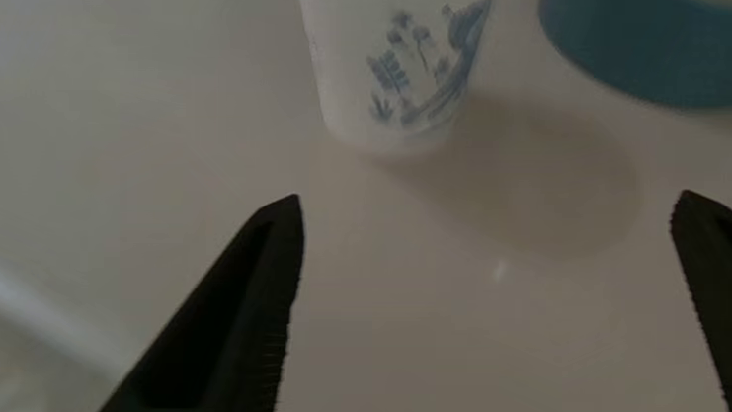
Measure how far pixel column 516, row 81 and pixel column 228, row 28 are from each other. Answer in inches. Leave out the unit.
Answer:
5.3
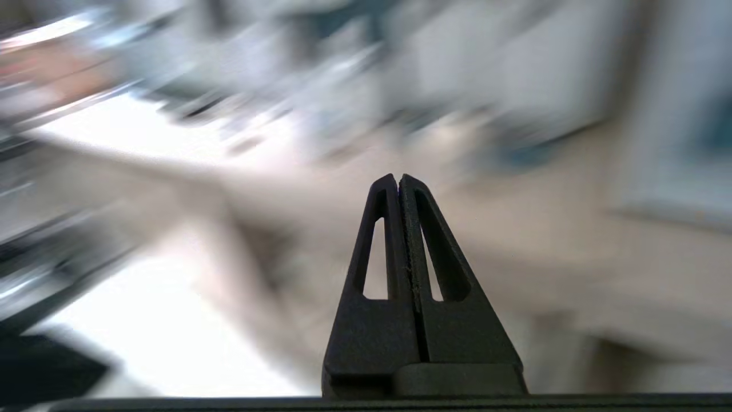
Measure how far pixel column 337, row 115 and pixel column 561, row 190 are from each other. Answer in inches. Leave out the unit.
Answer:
19.6
